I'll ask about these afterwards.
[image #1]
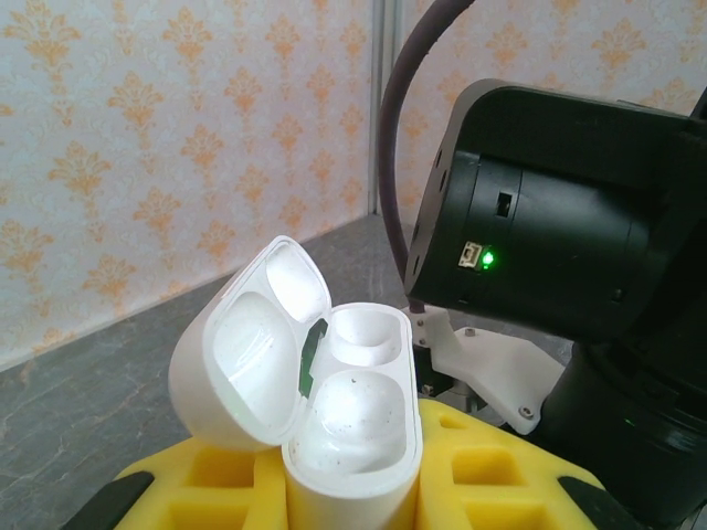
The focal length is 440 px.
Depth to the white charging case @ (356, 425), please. approx. 2.8 inches
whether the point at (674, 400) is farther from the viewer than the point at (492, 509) yes
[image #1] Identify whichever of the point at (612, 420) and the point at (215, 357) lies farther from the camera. the point at (612, 420)
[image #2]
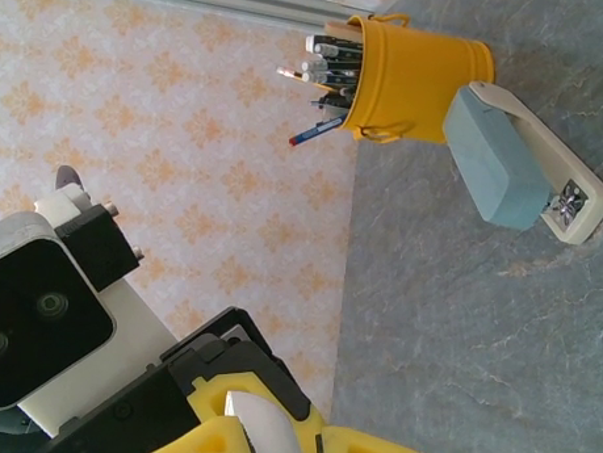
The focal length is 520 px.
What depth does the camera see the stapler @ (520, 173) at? approx. 11.6 inches
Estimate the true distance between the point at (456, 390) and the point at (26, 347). approx. 14.7 inches
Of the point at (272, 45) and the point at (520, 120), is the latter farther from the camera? no
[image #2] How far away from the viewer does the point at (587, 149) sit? approx. 12.7 inches
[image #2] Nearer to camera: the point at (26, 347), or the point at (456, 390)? the point at (26, 347)
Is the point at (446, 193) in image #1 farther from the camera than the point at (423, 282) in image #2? no
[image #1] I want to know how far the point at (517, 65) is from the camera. approx. 23.9 inches
